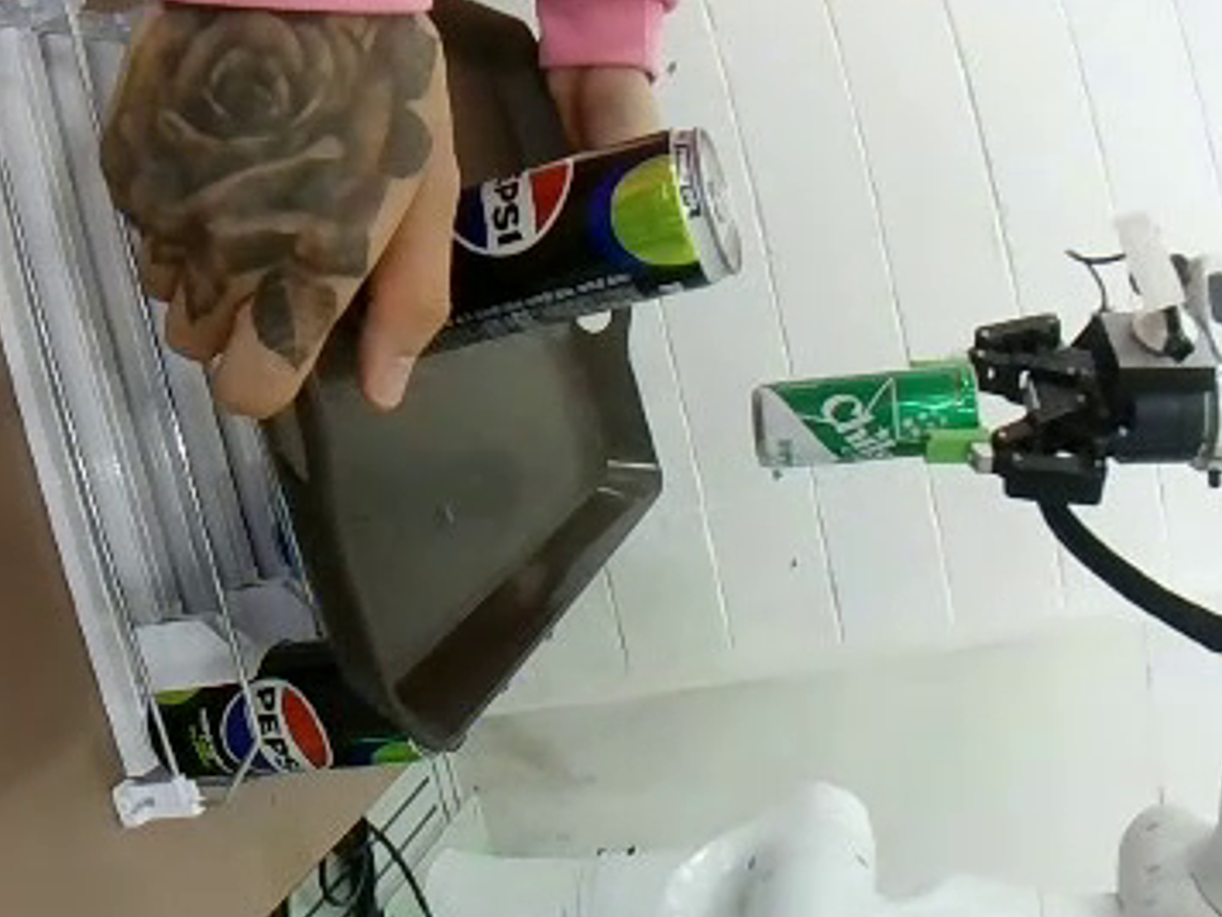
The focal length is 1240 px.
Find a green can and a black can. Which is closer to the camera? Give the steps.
Green can: pixel (897, 413), depth: about 66.9 cm
Black can: pixel (310, 722), depth: about 49.9 cm
Compare the depths: 49.9 < 66.9
Closer: black can
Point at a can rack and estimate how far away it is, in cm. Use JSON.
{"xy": [159, 482], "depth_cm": 57.5}
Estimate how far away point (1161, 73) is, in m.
1.59
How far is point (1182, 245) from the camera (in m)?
1.66
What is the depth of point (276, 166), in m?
0.32
